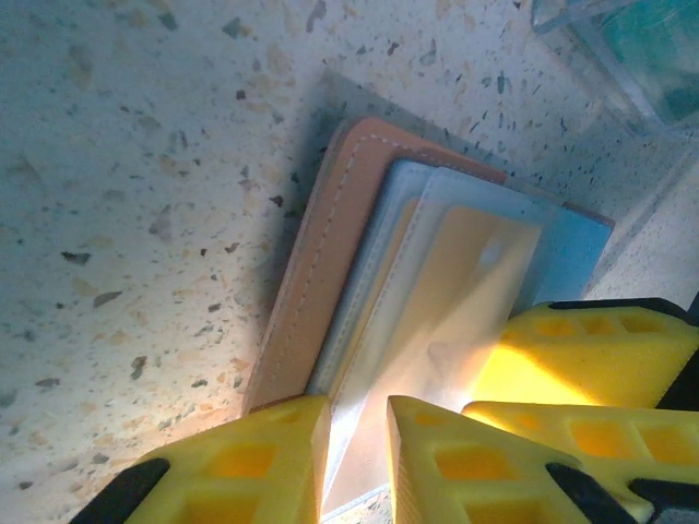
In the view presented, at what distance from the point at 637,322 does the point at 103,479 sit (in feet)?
0.455

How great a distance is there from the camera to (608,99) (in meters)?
0.135

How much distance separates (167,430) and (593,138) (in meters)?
0.155

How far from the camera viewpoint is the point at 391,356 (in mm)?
99

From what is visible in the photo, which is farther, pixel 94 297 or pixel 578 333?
pixel 578 333

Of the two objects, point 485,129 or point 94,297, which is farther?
point 485,129

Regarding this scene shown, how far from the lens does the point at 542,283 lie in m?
0.139

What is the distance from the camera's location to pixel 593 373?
11.9 centimetres

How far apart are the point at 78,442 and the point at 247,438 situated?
0.027 metres

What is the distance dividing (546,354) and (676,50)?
0.299ft

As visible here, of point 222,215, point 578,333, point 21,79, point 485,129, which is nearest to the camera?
point 21,79

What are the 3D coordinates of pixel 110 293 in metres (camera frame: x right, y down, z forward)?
(-0.035, 0.005, 0.061)

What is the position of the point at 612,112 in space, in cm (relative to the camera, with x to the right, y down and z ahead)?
(9.0, -5.1, 14.5)

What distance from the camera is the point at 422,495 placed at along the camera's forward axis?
0.182ft

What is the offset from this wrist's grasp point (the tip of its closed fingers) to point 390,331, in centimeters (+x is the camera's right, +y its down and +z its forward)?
(0.8, -1.9, 0.2)

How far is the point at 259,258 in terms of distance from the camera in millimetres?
76

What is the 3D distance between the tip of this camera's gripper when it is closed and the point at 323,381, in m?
0.012

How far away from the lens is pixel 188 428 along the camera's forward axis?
3.19 inches

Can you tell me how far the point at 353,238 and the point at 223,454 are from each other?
0.043 m

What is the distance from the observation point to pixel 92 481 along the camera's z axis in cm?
7.2

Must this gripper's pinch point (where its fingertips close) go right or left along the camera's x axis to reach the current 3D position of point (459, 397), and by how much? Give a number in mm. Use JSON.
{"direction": "right", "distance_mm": 32}

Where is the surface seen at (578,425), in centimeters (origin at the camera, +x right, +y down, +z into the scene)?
(5.0, 3.6, 9.1)

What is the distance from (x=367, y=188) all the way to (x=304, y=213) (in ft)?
0.041

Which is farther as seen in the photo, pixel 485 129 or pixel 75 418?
pixel 485 129

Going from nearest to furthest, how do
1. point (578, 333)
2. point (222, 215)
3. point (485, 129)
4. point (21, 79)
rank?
1. point (21, 79)
2. point (222, 215)
3. point (485, 129)
4. point (578, 333)

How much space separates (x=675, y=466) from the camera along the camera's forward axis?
7.9 centimetres

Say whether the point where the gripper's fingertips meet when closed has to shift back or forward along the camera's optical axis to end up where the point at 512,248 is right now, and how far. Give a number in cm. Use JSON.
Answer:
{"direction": "forward", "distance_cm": 2.3}
